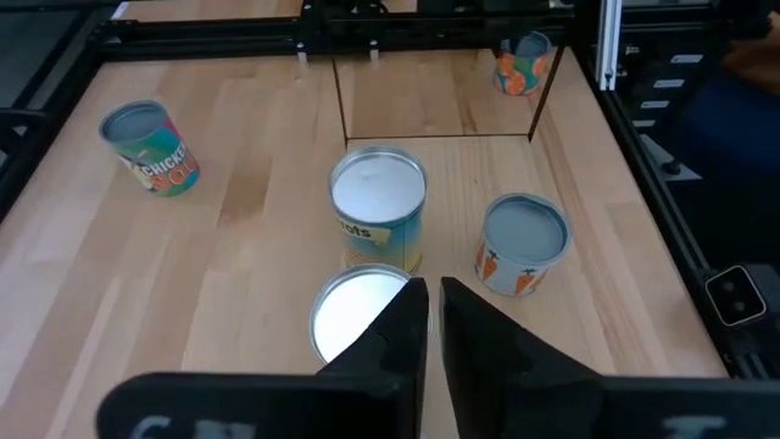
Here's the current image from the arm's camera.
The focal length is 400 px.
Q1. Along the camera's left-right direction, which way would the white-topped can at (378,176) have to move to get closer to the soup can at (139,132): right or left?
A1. left

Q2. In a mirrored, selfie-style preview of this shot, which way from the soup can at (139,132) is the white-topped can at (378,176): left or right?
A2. left

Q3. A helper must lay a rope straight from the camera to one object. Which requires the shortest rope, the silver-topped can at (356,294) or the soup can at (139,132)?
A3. the silver-topped can

